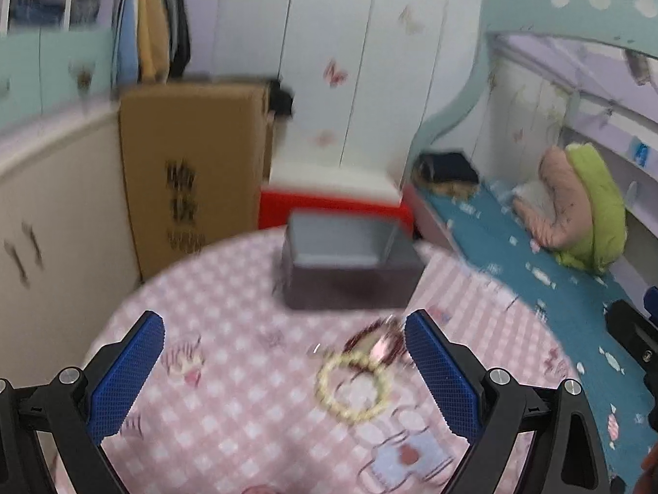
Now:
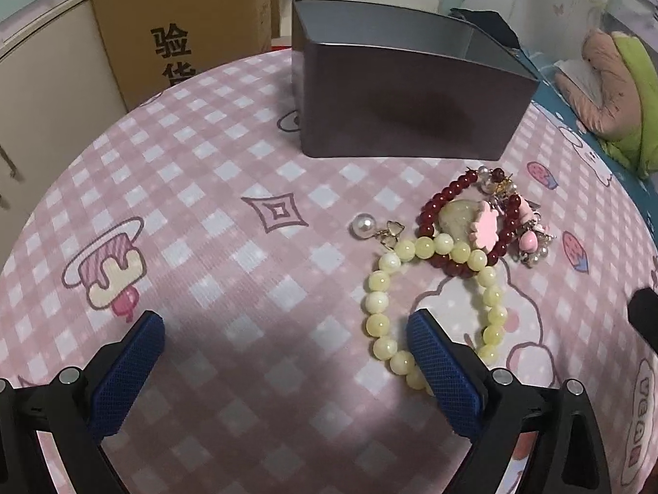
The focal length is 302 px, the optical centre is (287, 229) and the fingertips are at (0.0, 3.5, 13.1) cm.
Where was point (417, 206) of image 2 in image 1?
[346, 339]
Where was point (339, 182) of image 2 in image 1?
[305, 326]
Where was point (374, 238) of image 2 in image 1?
[320, 355]
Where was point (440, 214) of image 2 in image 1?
[358, 342]
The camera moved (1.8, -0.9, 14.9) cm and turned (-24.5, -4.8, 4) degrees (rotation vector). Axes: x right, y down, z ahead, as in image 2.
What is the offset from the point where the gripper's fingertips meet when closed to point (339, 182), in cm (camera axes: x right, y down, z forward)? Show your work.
Match in image 1: (305, 326)
Lens distortion: too large to triangulate
Depth by eye ~ 15.7 cm
Right of the camera = (x - centre x) * depth / focal length = (339 - 287) * 15.7 / 302 = 2.7 cm
Down from the camera = (y - centre y) * depth / focal length = (182 - 229) * 15.7 / 302 = -2.4 cm
From the fingertips = (right, down, depth) - fingertips = (2.7, -2.4, 15.7) - (0.0, 3.5, 13.1) = (2.7, -5.9, 2.6) cm
Is that point where the fingertips would close? no
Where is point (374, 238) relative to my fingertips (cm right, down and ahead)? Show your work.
Match in image 1: (320, 355)
Lens distortion: small
Without the rotation = (320, 355) rotated by (24.5, 4.8, -4) degrees = (347, 217)
Parallax in x = 347 - 374 = -27 px
Pixels from centre = 347 - 287 = 60 px
Depth = (focal length * move right - pixels from centre * move ahead) / parallax = (302 * 1.8 - 60 * 14.9) / (-27) = (543.6 - 894) / (-27) = -350.4 / (-27) = 13.0 cm
Right of the camera ~ 3.9 cm
Down from the camera ~ 0.4 cm
From the fingertips = (right, down, depth) - fingertips = (3.9, 0.4, 13.0) - (0.0, 3.5, 13.1) = (3.9, -3.1, -0.1) cm
Is that point where the fingertips would close? no
